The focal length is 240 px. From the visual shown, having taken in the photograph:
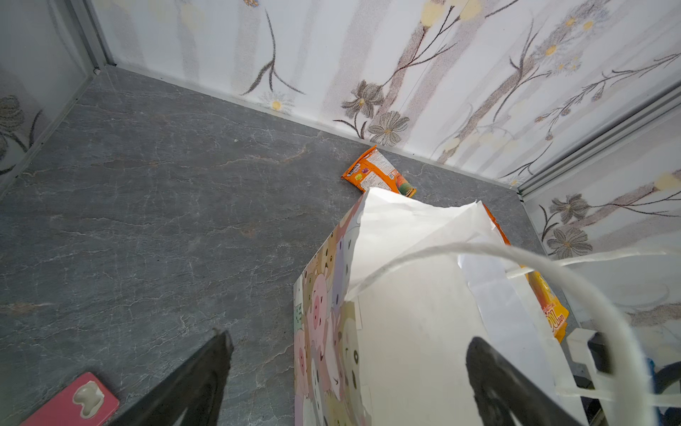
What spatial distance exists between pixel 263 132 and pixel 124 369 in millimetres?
397

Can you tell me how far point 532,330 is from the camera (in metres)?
0.177

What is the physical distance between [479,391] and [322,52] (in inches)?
21.06

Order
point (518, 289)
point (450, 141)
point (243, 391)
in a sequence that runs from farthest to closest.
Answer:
point (450, 141)
point (243, 391)
point (518, 289)

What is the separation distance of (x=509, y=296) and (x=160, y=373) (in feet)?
1.219

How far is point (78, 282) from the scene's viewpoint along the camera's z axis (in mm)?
279

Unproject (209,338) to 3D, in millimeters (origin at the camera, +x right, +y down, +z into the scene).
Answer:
(-178, 153, 304)

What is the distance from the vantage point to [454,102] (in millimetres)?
587

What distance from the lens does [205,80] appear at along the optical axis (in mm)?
495

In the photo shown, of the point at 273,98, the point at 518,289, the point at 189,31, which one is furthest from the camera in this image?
the point at 273,98

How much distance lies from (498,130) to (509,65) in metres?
0.179

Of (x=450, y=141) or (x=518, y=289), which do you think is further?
(x=450, y=141)

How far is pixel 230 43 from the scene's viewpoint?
1.465ft

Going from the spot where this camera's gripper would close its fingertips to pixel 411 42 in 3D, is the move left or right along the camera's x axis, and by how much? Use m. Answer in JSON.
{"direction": "right", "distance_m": 0.127}

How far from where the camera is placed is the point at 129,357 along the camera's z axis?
0.267m

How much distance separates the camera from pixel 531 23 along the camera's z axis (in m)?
0.461

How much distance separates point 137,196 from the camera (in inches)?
13.55

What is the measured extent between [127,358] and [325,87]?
527 millimetres

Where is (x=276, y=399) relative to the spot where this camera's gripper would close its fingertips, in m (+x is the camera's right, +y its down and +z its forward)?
(-0.091, 0.174, 0.209)

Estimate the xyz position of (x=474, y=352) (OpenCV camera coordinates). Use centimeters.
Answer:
(4.6, 4.9, 8.7)

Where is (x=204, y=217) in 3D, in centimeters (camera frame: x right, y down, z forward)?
(-22.3, 1.0, 36.9)

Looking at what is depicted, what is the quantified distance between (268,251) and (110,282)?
7.43 inches

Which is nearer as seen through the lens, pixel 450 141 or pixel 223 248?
pixel 223 248

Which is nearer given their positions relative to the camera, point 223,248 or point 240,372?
point 240,372

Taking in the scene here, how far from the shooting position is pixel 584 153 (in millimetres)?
724

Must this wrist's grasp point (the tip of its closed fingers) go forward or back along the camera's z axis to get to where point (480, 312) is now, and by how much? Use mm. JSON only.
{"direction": "forward", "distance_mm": 120}

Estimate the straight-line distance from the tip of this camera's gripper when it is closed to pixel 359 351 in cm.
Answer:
2.3
